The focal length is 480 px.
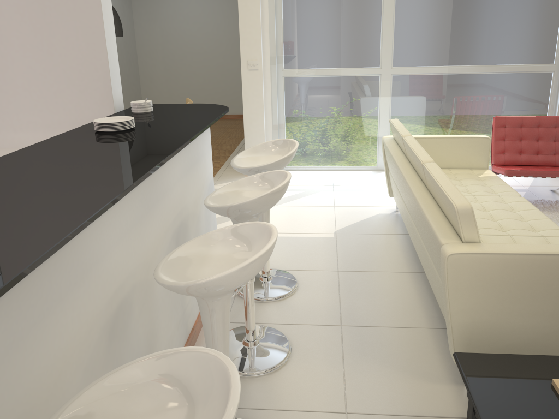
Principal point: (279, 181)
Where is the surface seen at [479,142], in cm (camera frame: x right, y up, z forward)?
(183, 35, 441)

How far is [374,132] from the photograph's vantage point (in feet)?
19.7

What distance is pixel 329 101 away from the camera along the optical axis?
593 cm

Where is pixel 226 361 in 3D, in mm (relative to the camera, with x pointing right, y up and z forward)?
(-115, -390, 1044)

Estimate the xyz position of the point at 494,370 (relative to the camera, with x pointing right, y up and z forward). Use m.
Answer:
(0.83, -0.73, 1.86)

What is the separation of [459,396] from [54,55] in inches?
120

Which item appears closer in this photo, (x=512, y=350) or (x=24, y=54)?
(x=512, y=350)

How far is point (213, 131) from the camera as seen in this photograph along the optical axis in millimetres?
8995

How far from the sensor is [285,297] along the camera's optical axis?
10.5 ft

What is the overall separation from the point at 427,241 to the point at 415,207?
277 millimetres

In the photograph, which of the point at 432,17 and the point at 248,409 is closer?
the point at 248,409

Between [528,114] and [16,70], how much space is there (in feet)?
17.6

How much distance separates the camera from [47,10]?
3.03 metres

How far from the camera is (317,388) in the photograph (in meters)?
2.39

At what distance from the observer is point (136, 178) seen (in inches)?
66.4

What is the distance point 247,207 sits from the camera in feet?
7.26

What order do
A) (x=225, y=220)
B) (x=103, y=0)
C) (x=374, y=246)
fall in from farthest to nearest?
(x=225, y=220) → (x=374, y=246) → (x=103, y=0)

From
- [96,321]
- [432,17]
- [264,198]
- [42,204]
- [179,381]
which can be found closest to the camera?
[179,381]

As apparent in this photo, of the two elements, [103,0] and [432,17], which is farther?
[432,17]

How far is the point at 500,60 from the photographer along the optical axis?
5619mm

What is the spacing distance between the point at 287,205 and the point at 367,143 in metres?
1.67

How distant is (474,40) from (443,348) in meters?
4.10

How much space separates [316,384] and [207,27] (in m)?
8.55
